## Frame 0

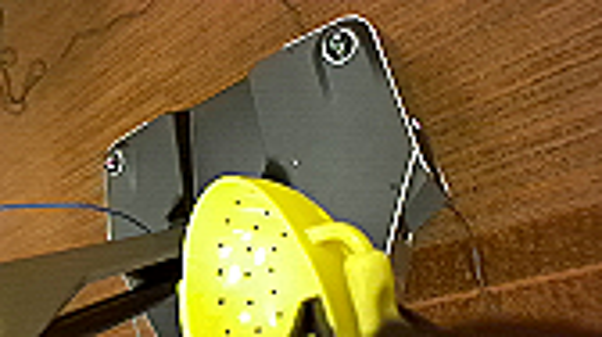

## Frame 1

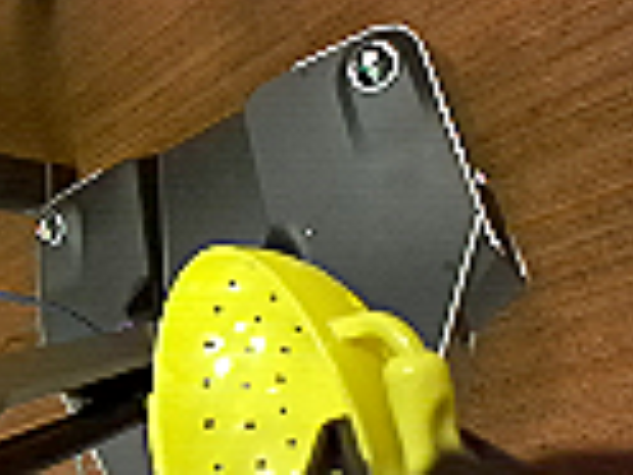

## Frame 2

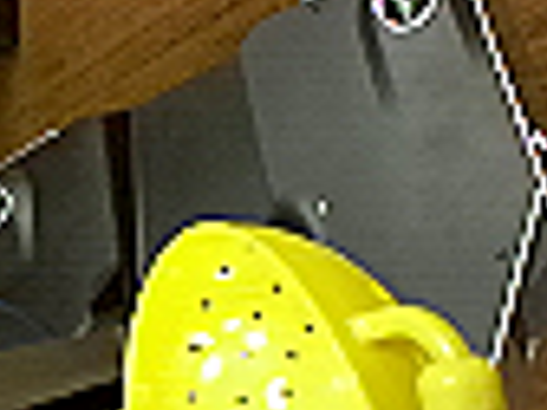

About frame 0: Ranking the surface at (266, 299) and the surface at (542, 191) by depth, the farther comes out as the surface at (542, 191).
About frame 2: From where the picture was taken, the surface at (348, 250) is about 482 mm away.
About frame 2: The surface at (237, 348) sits 198 mm from the camera.
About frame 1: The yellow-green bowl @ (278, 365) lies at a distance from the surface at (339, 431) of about 74 mm.
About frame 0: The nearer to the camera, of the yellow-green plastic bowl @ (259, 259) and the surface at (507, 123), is the yellow-green plastic bowl @ (259, 259).
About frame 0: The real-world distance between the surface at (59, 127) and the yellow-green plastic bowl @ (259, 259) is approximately 1323 mm.
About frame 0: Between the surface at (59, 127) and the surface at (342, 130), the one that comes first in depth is the surface at (342, 130).
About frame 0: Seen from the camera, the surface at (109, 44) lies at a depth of 1073 mm.
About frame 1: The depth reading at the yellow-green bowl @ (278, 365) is 198 mm.
